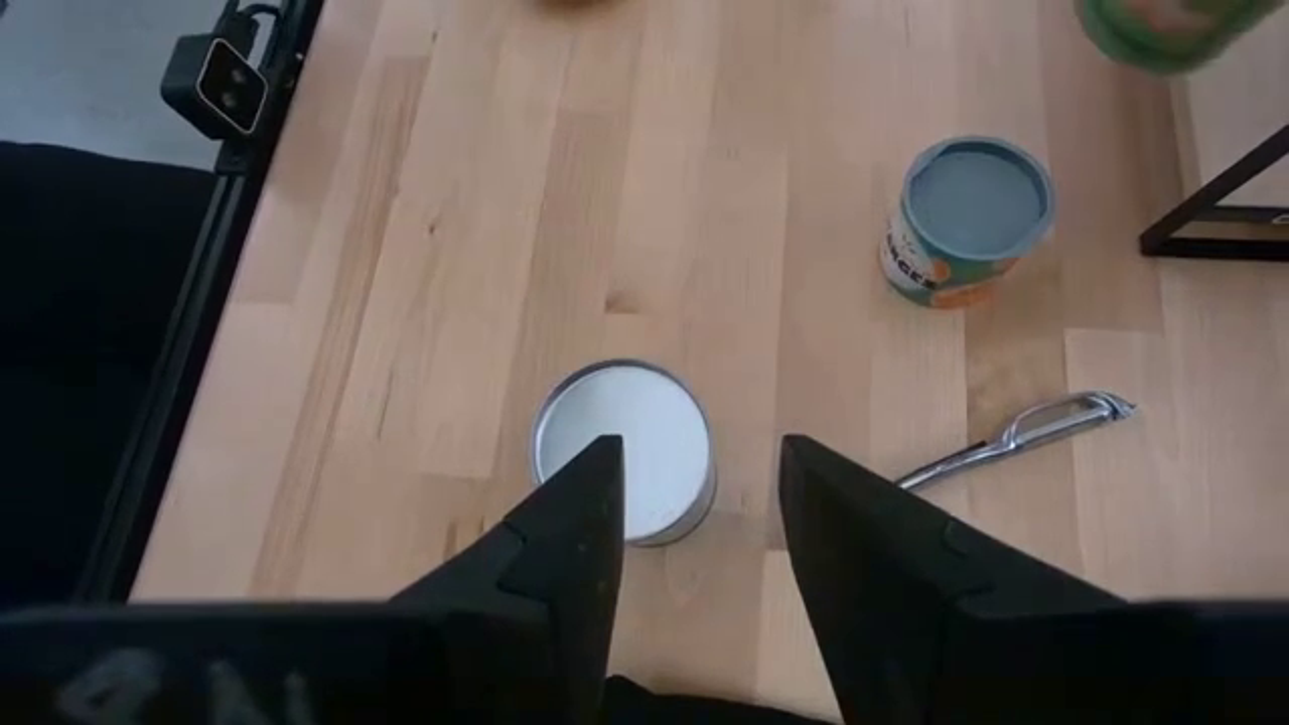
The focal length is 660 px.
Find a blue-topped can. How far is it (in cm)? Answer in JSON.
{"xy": [977, 202], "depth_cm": 30.1}
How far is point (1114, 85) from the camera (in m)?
0.365
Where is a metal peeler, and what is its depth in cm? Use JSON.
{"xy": [1098, 409], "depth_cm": 30.8}
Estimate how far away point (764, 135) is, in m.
0.383
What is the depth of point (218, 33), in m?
0.395
